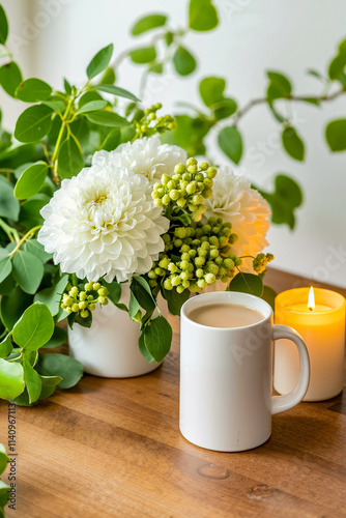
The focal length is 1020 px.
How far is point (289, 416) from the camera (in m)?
1.00
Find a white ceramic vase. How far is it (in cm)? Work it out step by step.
Pixel: (111, 343)
Edge pixels: (95, 308), (126, 377)
Size in pixels = √((126 − 95)² + (377 − 308)²) = 76 px
Real size ≈ 7.9 cm
Depth = focal length × real size ÷ size in pixels = 1020 × 7.9 ÷ 76 = 106.0 cm
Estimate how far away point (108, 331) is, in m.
1.04
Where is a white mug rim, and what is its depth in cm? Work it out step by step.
Pixel: (229, 297)
Edge pixels: (181, 308), (271, 309)
Size in pixels = √((271 − 181)² + (309 − 308)²) = 90 px
Real size ≈ 8.5 cm
Depth = focal length × real size ÷ size in pixels = 1020 × 8.5 ÷ 90 = 96.3 cm
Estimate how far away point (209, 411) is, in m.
0.93
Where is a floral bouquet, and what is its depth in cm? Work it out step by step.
Pixel: (151, 233)
Edge pixels: (46, 250), (267, 214)
Size in pixels = √((267 − 46)² + (250 − 214)²) = 224 px
Real size ≈ 21.1 cm
Depth = focal length × real size ÷ size in pixels = 1020 × 21.1 ÷ 224 = 96.1 cm
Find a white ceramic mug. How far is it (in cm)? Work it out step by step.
Pixel: (233, 376)
Edge pixels: (229, 451), (237, 293)
Size in pixels = √((237 − 229)² + (451 − 293)²) = 158 px
Real size ≈ 14.3 cm
Depth = focal length × real size ÷ size in pixels = 1020 × 14.3 ÷ 158 = 92.3 cm
